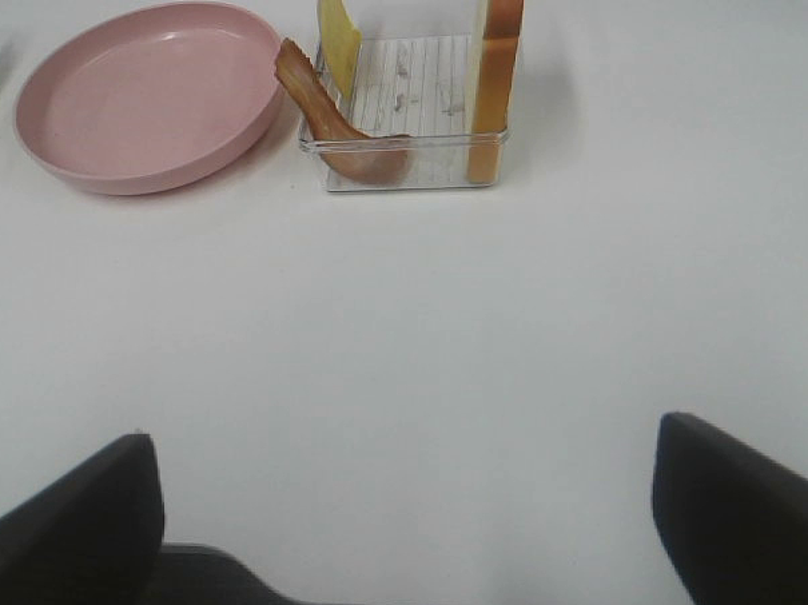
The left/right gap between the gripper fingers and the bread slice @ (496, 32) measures 5.8 cm right.
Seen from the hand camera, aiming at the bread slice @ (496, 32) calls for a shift up.
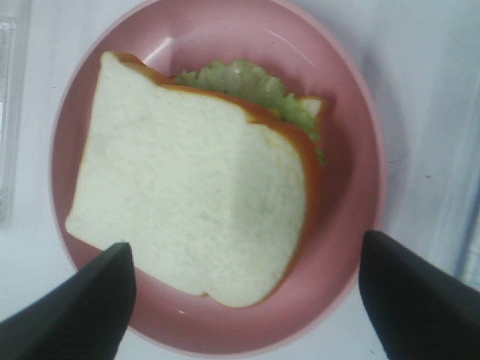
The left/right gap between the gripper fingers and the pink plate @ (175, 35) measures 3.6 cm left.
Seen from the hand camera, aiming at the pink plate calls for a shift up.
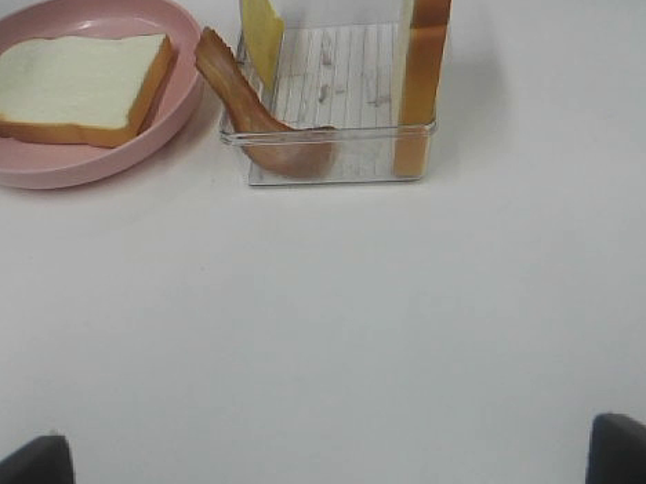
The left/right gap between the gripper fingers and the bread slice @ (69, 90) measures 16.8 cm left.
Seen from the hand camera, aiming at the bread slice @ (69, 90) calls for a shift up.
